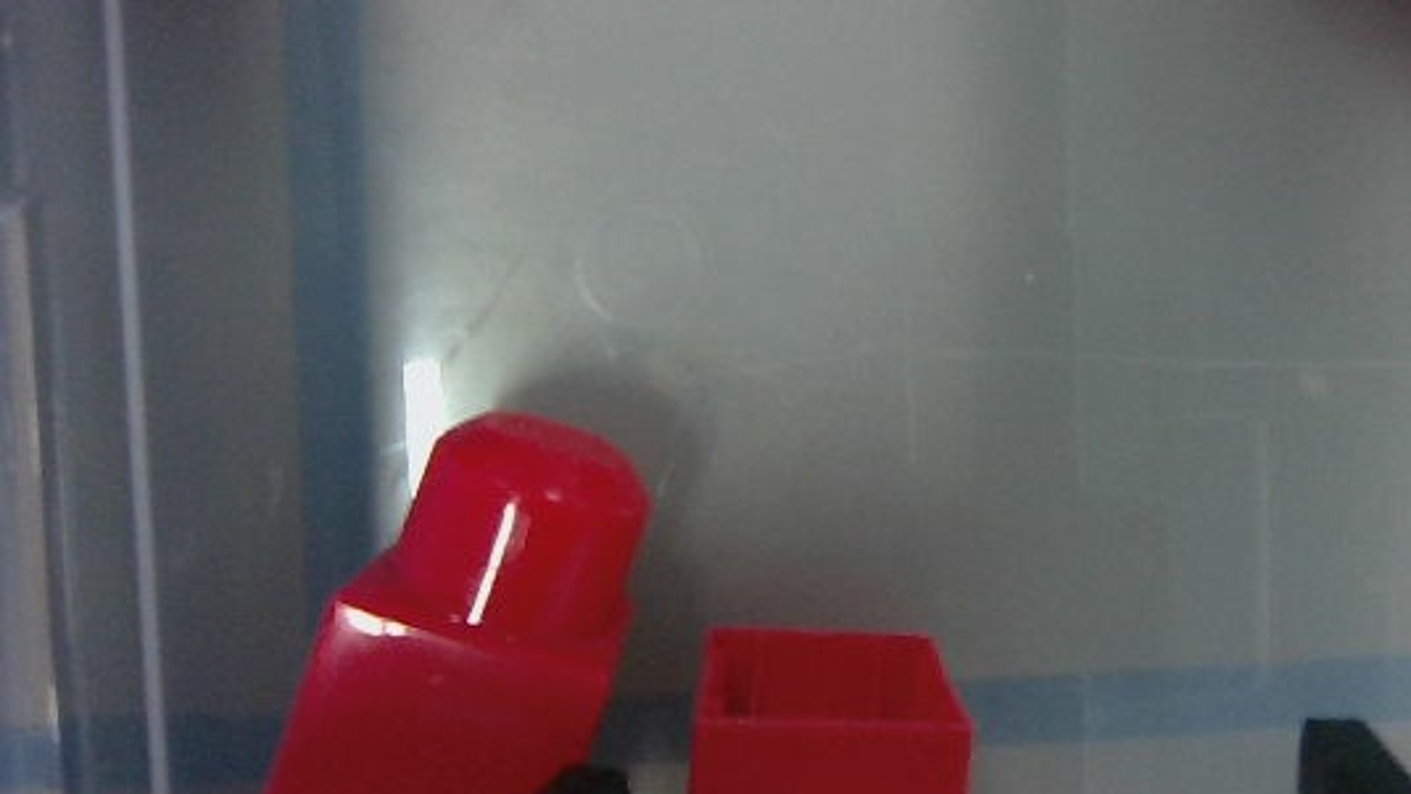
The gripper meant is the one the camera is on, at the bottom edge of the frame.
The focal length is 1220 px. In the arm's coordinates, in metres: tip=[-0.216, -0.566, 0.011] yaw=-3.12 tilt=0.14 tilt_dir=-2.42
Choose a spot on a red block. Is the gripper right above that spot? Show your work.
Red block: pixel (818, 792)
Where the gripper would land: (945, 760)
Offset right in the image ≈ -0.018 m
Offset up in the image ≈ 0.006 m, after correcting for the viewing angle (in raw pixels, the point is below the landing spot)
Image right, in the arm's axes = (cos(yaw), sin(yaw)) = (cos(-3.12), sin(-3.12)) = (-1.000, -0.022)
Image up, in the arm's axes = (-sin(yaw), cos(yaw)) = (0.022, -1.000)
Move = offset right × image right + offset up × image up = -0.018 × (-1.000, -0.022) + 0.006 × (0.022, -1.000) = (0.018, -0.006) m
New position = tip + move = (-0.216, -0.566) + (0.018, -0.006) = (-0.198, -0.572) m
Length of the move = √(0.018² + (-0.006)²) = 0.019 m
Lined up (within 0.02 m)? 0.019 < 0.02, so yes
